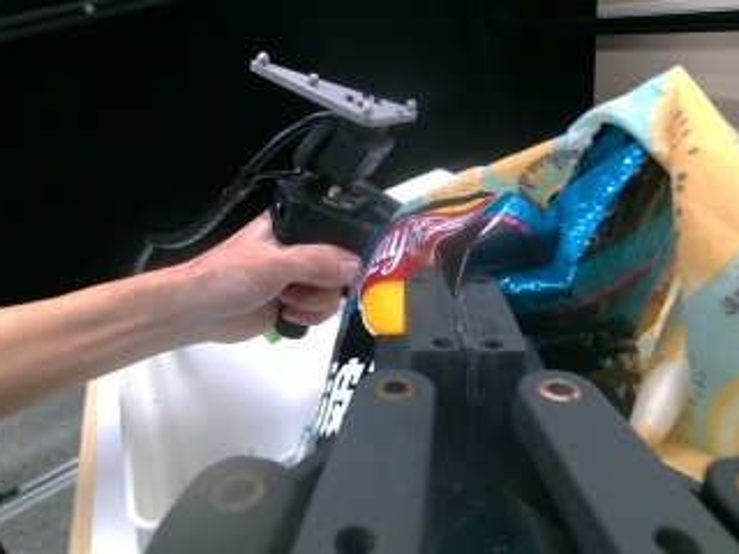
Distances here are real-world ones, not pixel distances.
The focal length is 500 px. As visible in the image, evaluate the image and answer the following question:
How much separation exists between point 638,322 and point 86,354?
0.315 metres

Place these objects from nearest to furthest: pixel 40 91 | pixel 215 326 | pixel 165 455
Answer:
pixel 215 326, pixel 165 455, pixel 40 91

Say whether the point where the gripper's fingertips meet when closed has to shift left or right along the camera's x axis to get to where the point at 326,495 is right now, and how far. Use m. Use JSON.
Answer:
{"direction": "left", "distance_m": 0.020}

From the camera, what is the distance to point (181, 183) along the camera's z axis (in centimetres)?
124.5

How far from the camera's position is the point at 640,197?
110mm

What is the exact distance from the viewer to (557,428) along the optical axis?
62 millimetres

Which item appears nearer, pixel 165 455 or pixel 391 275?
pixel 391 275

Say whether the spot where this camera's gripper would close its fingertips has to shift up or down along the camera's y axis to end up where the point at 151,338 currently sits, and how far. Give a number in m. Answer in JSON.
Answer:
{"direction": "down", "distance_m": 0.032}

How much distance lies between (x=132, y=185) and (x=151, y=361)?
2.718 ft

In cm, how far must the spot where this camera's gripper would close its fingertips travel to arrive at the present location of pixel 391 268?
2.6

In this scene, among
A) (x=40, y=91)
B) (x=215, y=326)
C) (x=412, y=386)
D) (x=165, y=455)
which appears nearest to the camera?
(x=412, y=386)

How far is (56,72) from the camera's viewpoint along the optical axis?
3.509 ft

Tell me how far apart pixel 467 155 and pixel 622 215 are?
1491 mm

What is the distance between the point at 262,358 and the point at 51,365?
169mm

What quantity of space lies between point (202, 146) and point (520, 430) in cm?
128.6

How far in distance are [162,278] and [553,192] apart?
0.807 feet

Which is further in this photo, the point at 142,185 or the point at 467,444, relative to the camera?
the point at 142,185

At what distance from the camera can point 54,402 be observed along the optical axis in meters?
1.729

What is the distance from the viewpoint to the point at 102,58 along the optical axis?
1090 millimetres

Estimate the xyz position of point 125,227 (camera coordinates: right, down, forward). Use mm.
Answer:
(-574, -118, 1224)

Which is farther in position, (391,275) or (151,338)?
(151,338)

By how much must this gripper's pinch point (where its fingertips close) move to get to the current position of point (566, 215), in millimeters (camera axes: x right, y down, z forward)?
(34, -22, 12)

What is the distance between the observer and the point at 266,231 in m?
0.294

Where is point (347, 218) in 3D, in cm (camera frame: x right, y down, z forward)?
(-1.1, -3.2, 27.5)

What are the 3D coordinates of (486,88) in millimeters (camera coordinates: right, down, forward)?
(340, -545, 1430)

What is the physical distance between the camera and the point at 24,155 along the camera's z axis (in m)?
1.088

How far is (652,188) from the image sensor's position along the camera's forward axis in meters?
0.110
